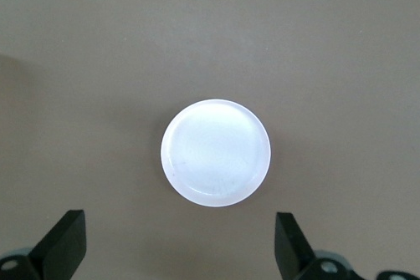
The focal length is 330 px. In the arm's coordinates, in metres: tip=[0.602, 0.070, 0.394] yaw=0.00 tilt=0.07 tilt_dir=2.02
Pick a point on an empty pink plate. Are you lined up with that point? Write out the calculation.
Empty pink plate: at (216, 151)
Spot straight below the gripper: (203, 124)
Gap right in the picture ≈ 0.022 m
Gap up in the picture ≈ -0.047 m
Picture right, in the arm's axes = (cos(yaw), sin(yaw)) = (cos(0.00), sin(0.00)) = (1.000, 0.000)
Picture up, in the arm's axes = (-sin(yaw), cos(yaw)) = (0.000, 1.000)
Move = gap right × picture right + gap up × picture up = 0.022 × (1.000, 0.000) + (-0.047) × (0.000, 1.000) = (0.022, -0.047) m
New position = tip + move = (0.602, 0.070) + (0.022, -0.047) = (0.624, 0.023) m
Distance to move = √(0.022² + (-0.047)²) = 0.052 m
Lined up (within 0.02 m)? 0.052 ≥ 0.02, so no
